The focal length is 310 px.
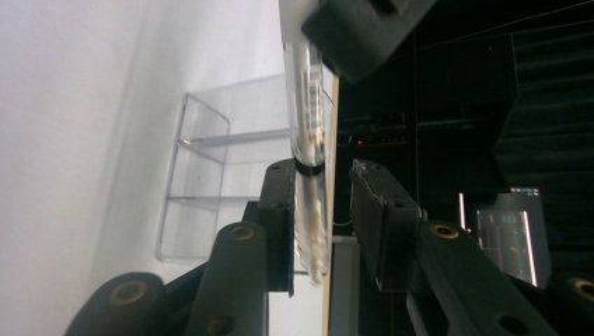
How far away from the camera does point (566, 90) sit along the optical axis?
210.1 cm

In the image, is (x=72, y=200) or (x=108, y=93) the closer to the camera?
(x=72, y=200)

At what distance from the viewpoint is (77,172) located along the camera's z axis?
161mm

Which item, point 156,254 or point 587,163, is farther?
point 587,163

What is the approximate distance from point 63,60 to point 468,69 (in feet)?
6.212

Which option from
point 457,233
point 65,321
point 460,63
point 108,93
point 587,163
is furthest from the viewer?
point 587,163

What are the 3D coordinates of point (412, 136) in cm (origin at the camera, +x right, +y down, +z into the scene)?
(69.4, -18.6, 181.9)

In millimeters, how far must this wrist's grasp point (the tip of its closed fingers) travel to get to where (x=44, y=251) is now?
138

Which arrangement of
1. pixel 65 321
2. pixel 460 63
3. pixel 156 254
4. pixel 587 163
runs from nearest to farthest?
1. pixel 65 321
2. pixel 156 254
3. pixel 460 63
4. pixel 587 163

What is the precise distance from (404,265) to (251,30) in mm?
322

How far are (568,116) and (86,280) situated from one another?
279.2 centimetres

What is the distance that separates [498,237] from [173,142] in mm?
2015

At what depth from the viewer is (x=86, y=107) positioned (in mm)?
167

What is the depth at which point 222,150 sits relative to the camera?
10.78 inches

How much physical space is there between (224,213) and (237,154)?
0.058 m

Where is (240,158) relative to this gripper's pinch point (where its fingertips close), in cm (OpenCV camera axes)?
(-6.4, -1.5, 18.5)

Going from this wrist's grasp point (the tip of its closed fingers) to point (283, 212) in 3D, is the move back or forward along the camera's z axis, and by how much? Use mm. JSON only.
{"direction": "back", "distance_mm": 39}

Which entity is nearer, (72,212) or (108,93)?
(72,212)

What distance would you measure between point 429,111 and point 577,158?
1.156 metres

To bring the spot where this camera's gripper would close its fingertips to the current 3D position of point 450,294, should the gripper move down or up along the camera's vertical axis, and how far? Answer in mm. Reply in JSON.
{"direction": "down", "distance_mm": 17}

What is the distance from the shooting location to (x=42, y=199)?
14.5 centimetres

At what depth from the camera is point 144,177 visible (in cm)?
19.9

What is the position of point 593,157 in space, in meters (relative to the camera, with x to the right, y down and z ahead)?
(1.976, -0.067, 2.017)

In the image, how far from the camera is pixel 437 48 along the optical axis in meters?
1.697

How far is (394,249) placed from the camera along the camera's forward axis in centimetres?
7.9

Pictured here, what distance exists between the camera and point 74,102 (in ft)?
0.532

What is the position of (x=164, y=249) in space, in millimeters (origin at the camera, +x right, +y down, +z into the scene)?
(-90, 56, 208)
